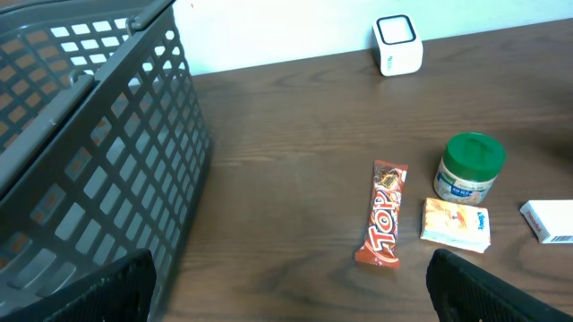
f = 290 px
- Which way should a virtual pan shift the view, left or right, so that the green lid drifts toward the edge?
- Left
- Suppose the image is cut down the middle and the two halves trade places. Would the green lid then sit in the left-hand half?
- Yes
